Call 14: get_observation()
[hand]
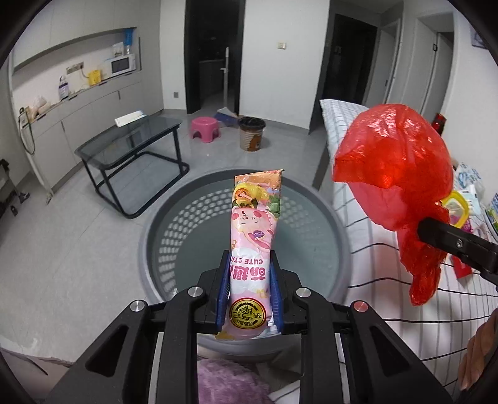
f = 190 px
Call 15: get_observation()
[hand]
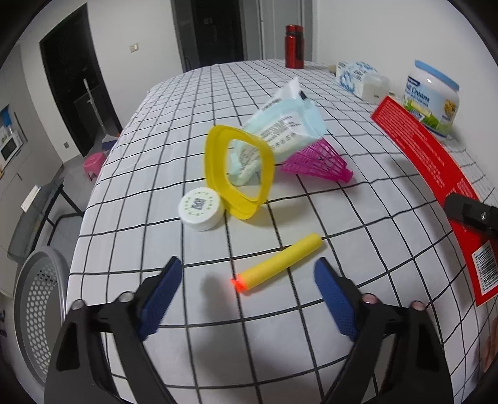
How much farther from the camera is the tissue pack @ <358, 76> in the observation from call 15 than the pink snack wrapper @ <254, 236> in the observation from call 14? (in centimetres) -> 19.5
